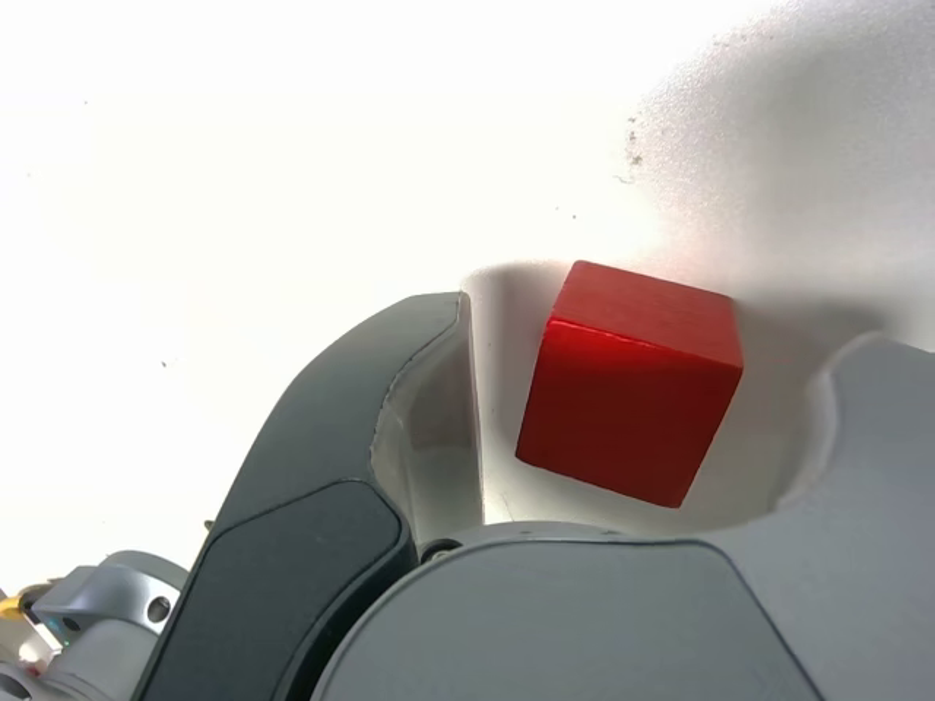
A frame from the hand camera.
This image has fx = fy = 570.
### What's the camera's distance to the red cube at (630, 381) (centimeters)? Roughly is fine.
12 cm.

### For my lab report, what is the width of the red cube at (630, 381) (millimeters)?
40 mm.

